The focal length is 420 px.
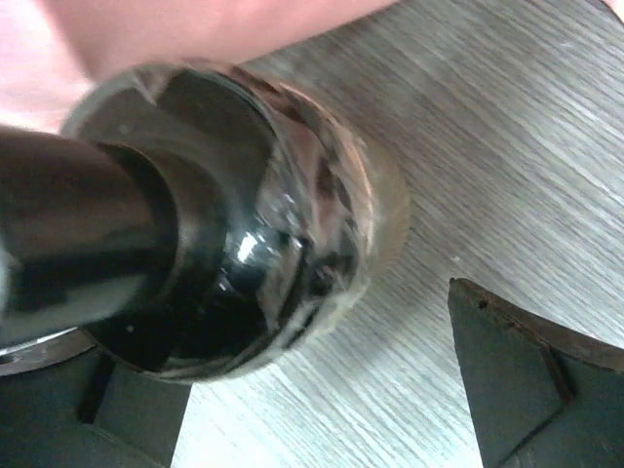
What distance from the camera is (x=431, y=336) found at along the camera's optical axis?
0.164 meters

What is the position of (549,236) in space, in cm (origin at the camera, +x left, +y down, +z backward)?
(-8.7, 0.1, -14.9)

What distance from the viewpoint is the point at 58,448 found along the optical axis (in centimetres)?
7.2

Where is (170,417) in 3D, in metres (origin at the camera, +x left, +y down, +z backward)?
(0.039, 0.051, -0.118)

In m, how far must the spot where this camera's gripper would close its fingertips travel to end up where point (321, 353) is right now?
0.044

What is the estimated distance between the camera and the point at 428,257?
6.42 inches

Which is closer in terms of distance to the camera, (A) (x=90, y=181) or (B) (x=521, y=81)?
(A) (x=90, y=181)

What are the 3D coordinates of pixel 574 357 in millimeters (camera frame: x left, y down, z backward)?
(-49, 23, -75)

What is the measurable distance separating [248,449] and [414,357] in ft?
0.293

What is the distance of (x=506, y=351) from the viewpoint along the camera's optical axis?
0.319ft

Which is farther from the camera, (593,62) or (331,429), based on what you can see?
(331,429)

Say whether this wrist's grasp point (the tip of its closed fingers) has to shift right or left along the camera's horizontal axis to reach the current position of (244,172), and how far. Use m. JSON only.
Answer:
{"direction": "left", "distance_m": 0.017}

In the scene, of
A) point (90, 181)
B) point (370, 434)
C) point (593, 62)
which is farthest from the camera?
point (370, 434)

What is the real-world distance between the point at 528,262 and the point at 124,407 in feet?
0.450

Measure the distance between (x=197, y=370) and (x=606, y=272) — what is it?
0.143 metres

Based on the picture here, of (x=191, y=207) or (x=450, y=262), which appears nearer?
(x=191, y=207)

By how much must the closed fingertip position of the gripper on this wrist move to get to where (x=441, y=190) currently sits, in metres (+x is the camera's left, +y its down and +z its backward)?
(-0.044, -0.035, -0.011)

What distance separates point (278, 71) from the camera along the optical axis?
0.589 ft

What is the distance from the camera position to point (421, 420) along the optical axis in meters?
0.167

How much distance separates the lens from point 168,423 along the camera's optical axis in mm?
116

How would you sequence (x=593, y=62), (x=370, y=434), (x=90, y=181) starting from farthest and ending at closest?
(x=370, y=434) → (x=593, y=62) → (x=90, y=181)

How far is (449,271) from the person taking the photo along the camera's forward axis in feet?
0.527

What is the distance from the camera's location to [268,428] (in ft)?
0.618

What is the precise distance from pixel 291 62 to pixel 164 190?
0.433 ft

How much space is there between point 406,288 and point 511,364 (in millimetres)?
73

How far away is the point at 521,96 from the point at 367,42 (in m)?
0.063

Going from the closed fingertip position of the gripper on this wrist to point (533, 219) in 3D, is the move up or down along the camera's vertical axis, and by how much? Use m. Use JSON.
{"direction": "up", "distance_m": 0.024}
